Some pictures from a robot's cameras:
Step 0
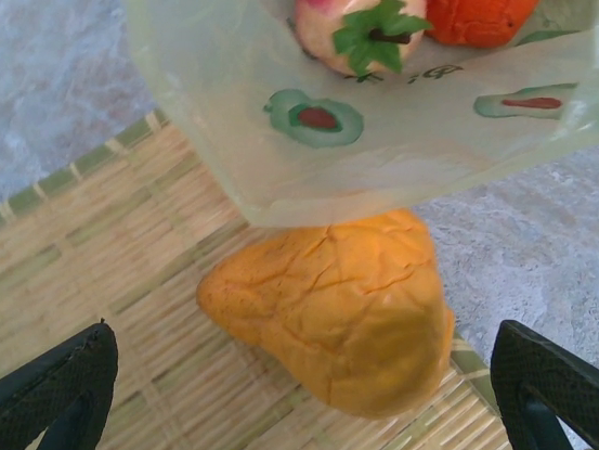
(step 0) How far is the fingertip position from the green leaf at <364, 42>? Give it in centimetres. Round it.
14cm

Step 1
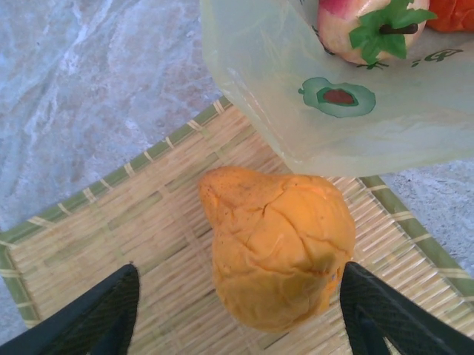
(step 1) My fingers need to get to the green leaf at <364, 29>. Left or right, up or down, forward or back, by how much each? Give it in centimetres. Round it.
right 7cm / up 7cm / forward 11cm

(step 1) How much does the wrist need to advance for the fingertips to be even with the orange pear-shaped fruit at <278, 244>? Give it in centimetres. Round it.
1cm

